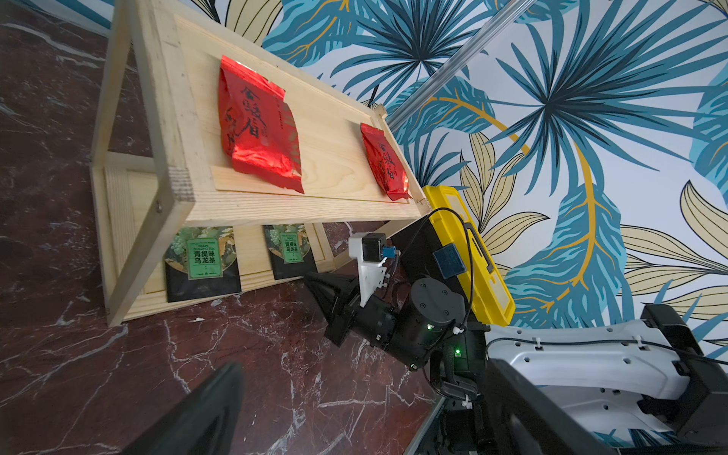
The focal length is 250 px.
Prompt: Is it point [93, 330] or point [388, 396] that's farther from the camera? Reply in plain English.
Response: Comparing how far point [93, 330] and point [388, 396] are from the camera, the farther is point [388, 396].

Prompt: Find out if point [330, 360] is farther than 30 cm from the camera
Response: Yes

Prompt: what depth is point [405, 94] at
Reply in plain English.
Response: The distance between the lens and point [405, 94] is 83.4 cm.

Prompt: Point [179, 77] — depth? Reply in plain English.
Response: The camera sees point [179, 77] at a depth of 16.7 cm.

